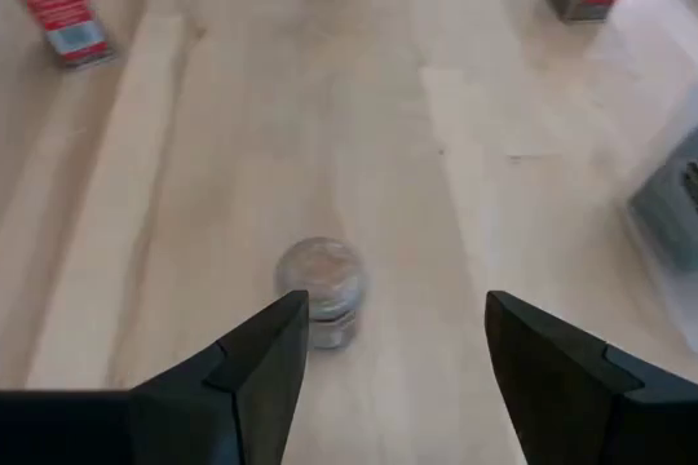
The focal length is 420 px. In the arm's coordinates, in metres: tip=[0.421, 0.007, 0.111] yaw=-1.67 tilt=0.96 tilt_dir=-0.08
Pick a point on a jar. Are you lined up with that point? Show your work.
Jar: pixel (318, 291)
Going straight down, the gripper lands at: (385, 406)
Offset right in the image ≈ -0.030 m
Offset up in the image ≈ 0.038 m
Image right, in the arm's axes = (cos(yaw), sin(yaw)) = (cos(-1.67), sin(-1.67)) = (-0.099, -0.995)
Image up, in the arm's axes = (-sin(yaw), cos(yaw)) = (0.995, -0.099)
Move = offset right · image right + offset up · image up = -0.030 · (-0.099, -0.995) + 0.038 · (0.995, -0.099) = (0.041, 0.026) m
New position = tip + move = (0.421, 0.007) + (0.041, 0.026) = (0.462, 0.033) m
Distance to move = √(0.041² + 0.026²) = 0.049 m
Lined up (within 0.02 m)? 0.049 ≥ 0.02, so no
